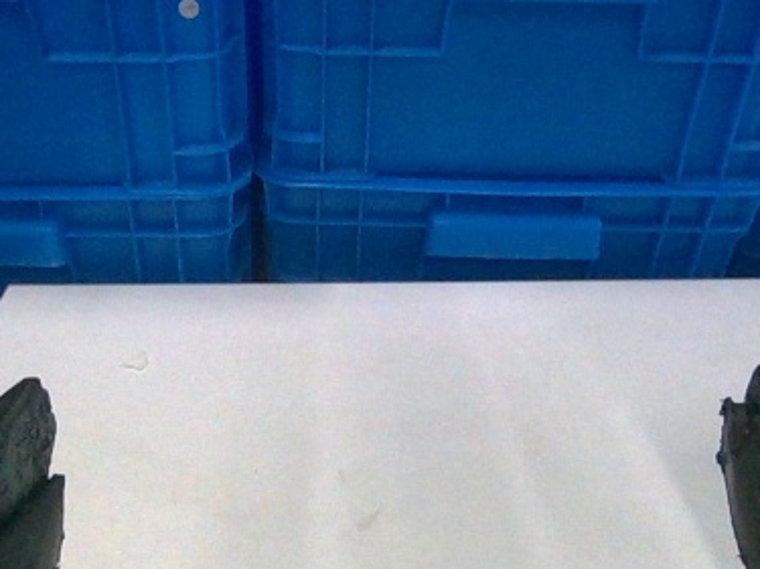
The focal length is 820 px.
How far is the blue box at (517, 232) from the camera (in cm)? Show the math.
Actual size ~ 30.2 cm
Opposite edges: (265, 228), (739, 236)
Size in pixels = sqrt((739 - 265)**2 + (236 - 228)**2) = 474 px
Distance = focal length * actual size / size in pixels = 820 * 30.2 / 474 = 52.2 cm
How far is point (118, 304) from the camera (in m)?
0.479
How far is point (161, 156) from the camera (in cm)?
46.8
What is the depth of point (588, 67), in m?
0.462
